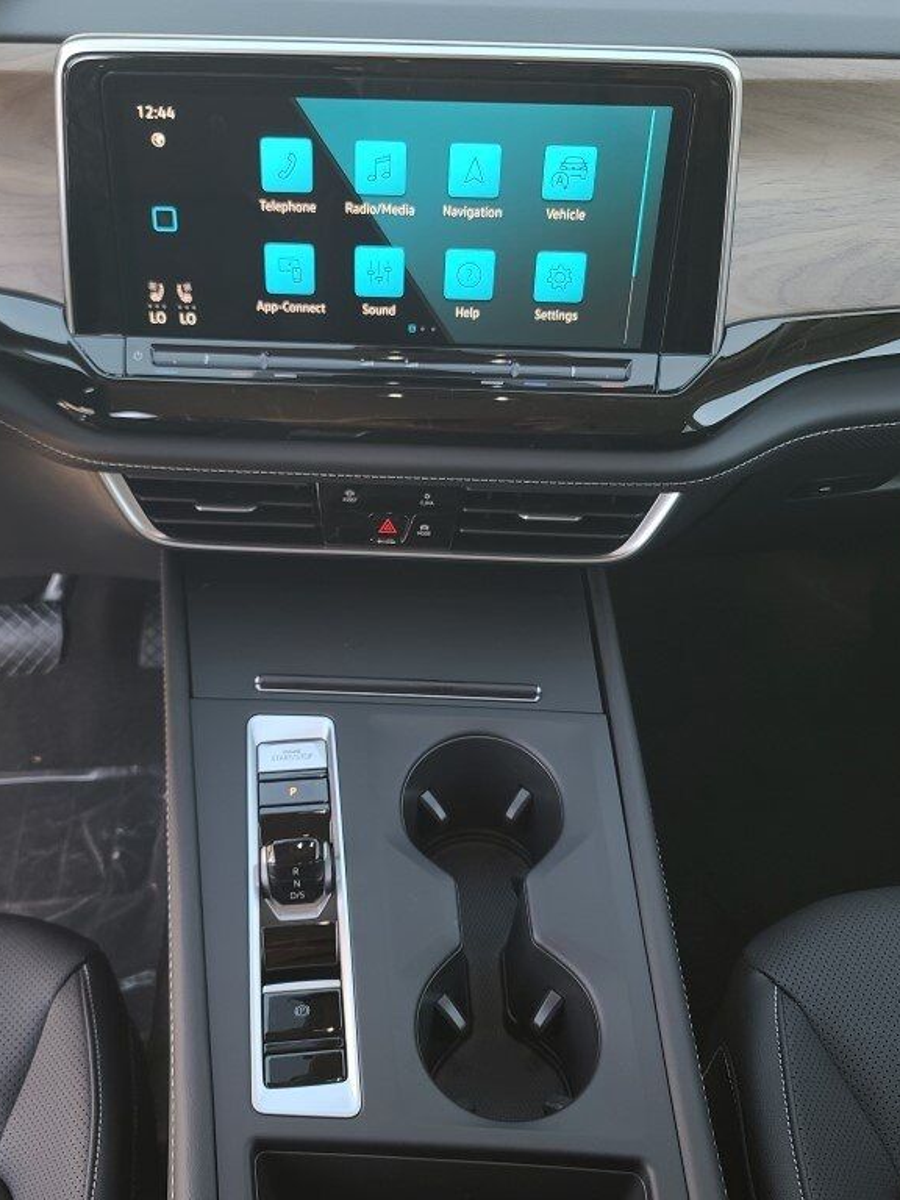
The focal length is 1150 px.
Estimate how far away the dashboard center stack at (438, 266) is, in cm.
64.2
